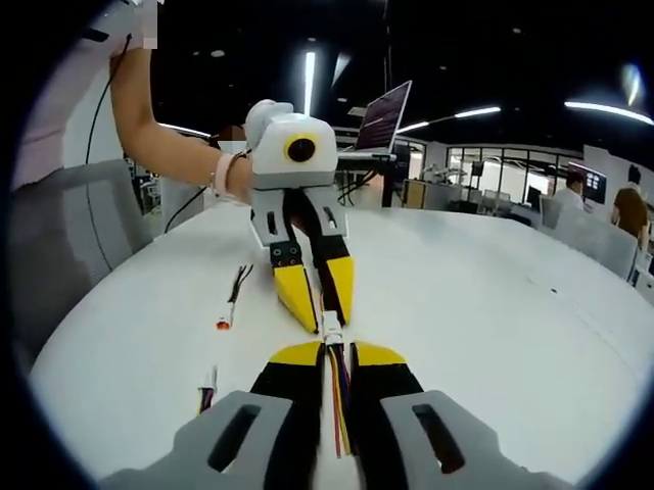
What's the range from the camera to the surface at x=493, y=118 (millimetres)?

3243 mm.

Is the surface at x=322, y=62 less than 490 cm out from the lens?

Yes.

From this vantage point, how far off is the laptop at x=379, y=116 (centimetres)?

60.8 cm.

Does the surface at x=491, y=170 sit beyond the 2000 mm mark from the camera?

Yes.

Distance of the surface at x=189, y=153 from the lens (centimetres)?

22.4 cm.

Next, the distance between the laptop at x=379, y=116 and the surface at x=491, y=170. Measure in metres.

5.273 m.

